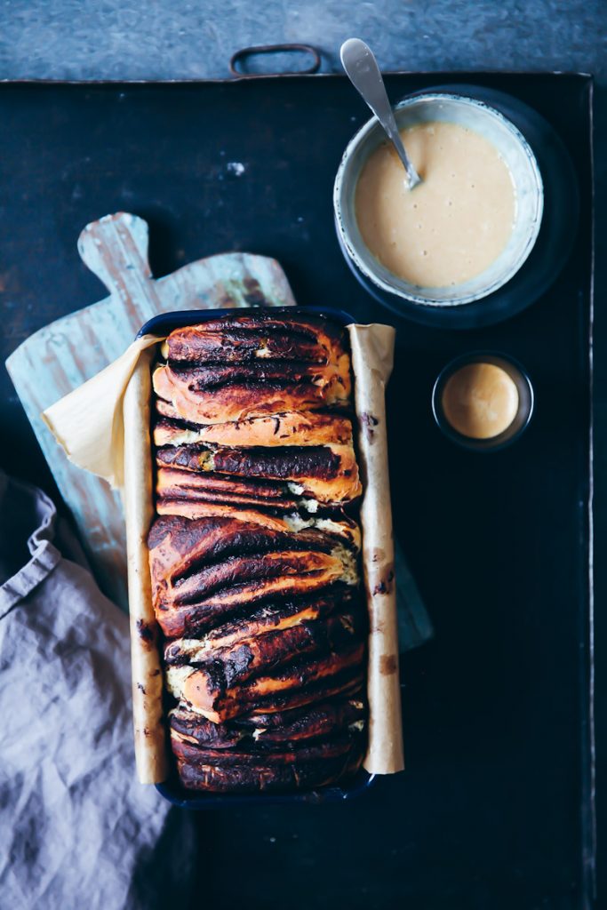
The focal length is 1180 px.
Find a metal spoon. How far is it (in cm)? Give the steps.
Location: (376, 97)
Endpoints: (348, 38), (416, 186)
Apparent span = sqrt((416 - 348)**2 + (186 - 38)**2) = 163 px
Real span ~ 8.7 cm
Distance from the camera = focal length * real span / apparent span = 1180 * 8.7 / 163 = 63.0 cm
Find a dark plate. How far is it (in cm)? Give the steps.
Location: (547, 237)
Endpoints: (461, 327), (555, 130)
Apparent span = sqrt((555 - 461)**2 + (327 - 130)**2) = 218 px
Real span ~ 12.6 cm
Distance from the camera = focal length * real span / apparent span = 1180 * 12.6 / 218 = 68.2 cm
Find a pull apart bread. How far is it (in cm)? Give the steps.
Location: (258, 554)
Endpoints: (251, 314), (268, 787)
Apparent span = sqrt((268 - 251)**2 + (787 - 314)**2) = 473 px
Real span ~ 23.7 cm
Distance from the camera = focal length * real span / apparent span = 1180 * 23.7 / 473 = 59.1 cm
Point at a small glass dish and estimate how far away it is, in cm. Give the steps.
Location: (521, 411)
Endpoints: (434, 418), (532, 386)
Apparent span = sqrt((532 - 434)**2 + (418 - 386)**2) = 103 px
Real span ~ 5.8 cm
Distance from the camera = focal length * real span / apparent span = 1180 * 5.8 / 103 = 66.4 cm
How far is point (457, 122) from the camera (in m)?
0.659
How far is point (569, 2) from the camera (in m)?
0.704
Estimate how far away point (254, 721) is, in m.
0.588
